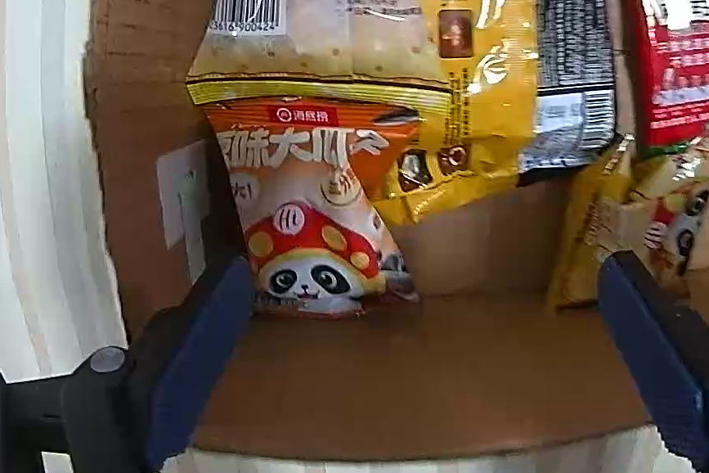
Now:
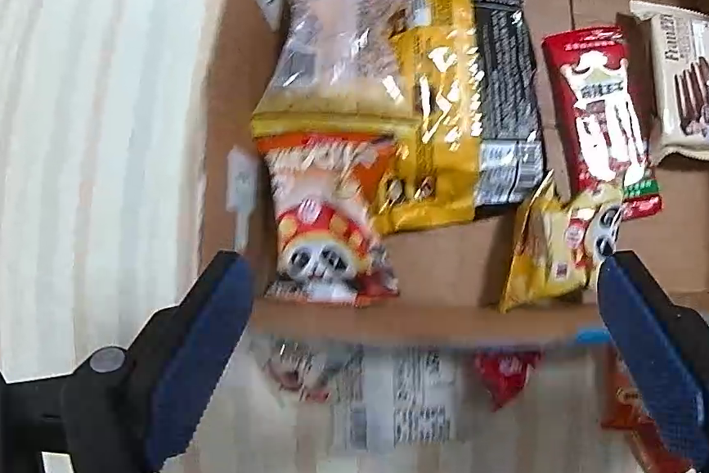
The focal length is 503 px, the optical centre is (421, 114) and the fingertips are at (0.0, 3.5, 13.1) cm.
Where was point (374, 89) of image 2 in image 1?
[379, 36]
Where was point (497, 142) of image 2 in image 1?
[559, 94]
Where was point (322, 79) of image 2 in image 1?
[293, 21]
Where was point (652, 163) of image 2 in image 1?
out of view
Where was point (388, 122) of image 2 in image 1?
[402, 89]
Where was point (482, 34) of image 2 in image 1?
out of view
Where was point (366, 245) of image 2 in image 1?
[376, 262]
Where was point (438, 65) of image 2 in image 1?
out of view
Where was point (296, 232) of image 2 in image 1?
[274, 252]
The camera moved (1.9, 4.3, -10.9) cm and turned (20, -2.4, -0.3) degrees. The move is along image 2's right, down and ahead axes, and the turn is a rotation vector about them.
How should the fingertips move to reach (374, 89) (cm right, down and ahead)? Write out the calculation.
Match in image 1: (379, 36)
Lens distortion: small
Without the rotation = (379, 36) rotated by (-20, 2.4, 0.3) degrees = (400, 213)
Parallax in y = 213 - 89 = 124 px
Pixels from centre = 213 - 114 = 99 px
Depth = (focal length * move down - pixels from centre * move ahead) / parallax = (503 * 4.3 - 99 * (-10.9)) / 124 = (2162.9 - (-1079.1)) / 124 = 3242 / 124 = 26.1 cm
Right of the camera = (x - centre x) * depth / focal length = (374 - 421) * 26.1 / 503 = -2.4 cm
Down from the camera = (y - centre y) * depth / focal length = (89 - 114) * 26.1 / 503 = -1.3 cm
Offset = (right, down, depth) - fingertips = (-2.4, -1.3, 26.1) - (0.0, 3.5, 13.1) = (-2.4, -4.8, 13.0) cm
If I closed now, would that point be between the fingertips? no
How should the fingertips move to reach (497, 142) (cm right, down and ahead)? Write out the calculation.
Match in image 1: (559, 94)
Lens distortion: small
Without the rotation = (559, 94) rotated by (-20, 2.4, 0.3) degrees = (589, 277)
Parallax in y = 277 - 142 = 135 px
Pixels from centre = 277 - 114 = 163 px
Depth = (focal length * move down - pixels from centre * move ahead) / parallax = (503 * 4.3 - 163 * (-10.9)) / 135 = (2162.9 - (-1776.7)) / 135 = 3939.6 / 135 = 29.2 cm
Right of the camera = (x - centre x) * depth / focal length = (497 - 421) * 29.2 / 503 = 4.4 cm
Down from the camera = (y - centre y) * depth / focal length = (142 - 114) * 29.2 / 503 = 1.6 cm
Offset = (right, down, depth) - fingertips = (4.4, 1.6, 29.2) - (0.0, 3.5, 13.1) = (4.4, -1.9, 16.1) cm
If I closed now, would that point be between the fingertips? no
